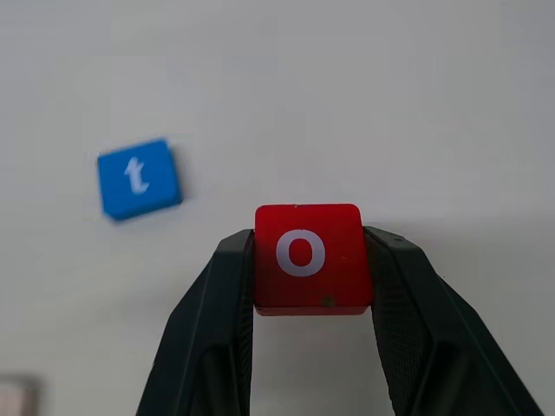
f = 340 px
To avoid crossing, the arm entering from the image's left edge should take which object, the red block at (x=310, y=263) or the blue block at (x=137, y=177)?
the blue block
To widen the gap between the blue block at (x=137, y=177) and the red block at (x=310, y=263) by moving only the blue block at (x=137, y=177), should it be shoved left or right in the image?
left
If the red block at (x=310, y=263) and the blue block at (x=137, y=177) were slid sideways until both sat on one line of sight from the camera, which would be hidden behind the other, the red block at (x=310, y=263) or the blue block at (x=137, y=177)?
the blue block
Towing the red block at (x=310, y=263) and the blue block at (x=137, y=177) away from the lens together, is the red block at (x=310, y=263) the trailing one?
yes
